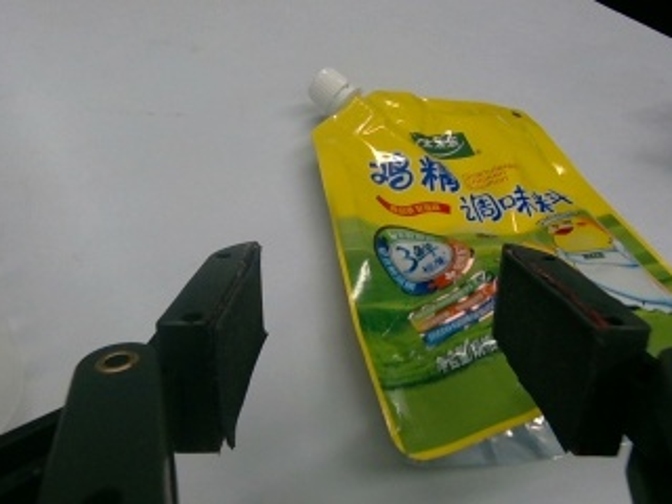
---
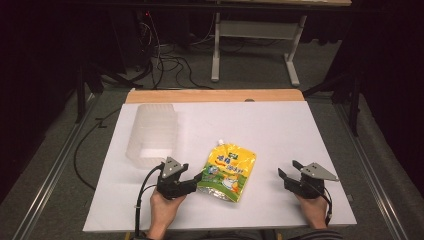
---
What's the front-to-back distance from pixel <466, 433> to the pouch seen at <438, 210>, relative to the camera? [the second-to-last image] The extra depth of the pouch seen at <438, 210> over pixel <466, 433> is 0.085 meters.
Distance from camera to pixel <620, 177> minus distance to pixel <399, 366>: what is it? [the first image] Compared with pixel <399, 366>, pixel <620, 177> is farther from the lens by 0.120 meters.
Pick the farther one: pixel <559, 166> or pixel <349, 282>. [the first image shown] Given pixel <559, 166> and pixel <349, 282>, the farther one from the lens is pixel <559, 166>.
